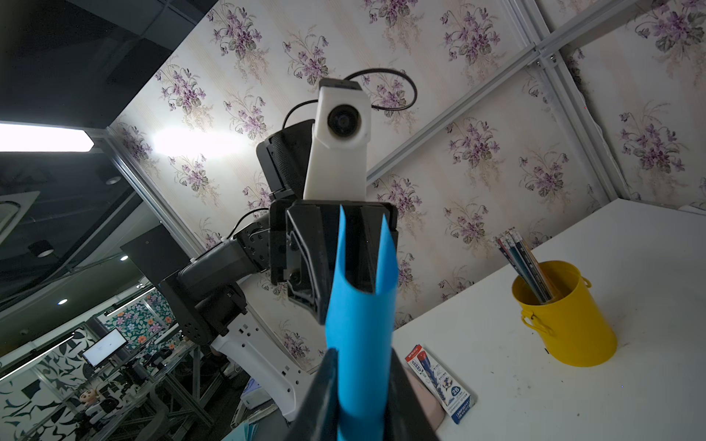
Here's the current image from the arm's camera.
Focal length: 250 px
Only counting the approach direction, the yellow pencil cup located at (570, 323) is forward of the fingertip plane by nineteen centimetres.
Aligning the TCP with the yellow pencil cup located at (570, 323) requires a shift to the right.
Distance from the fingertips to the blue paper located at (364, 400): three centimetres.
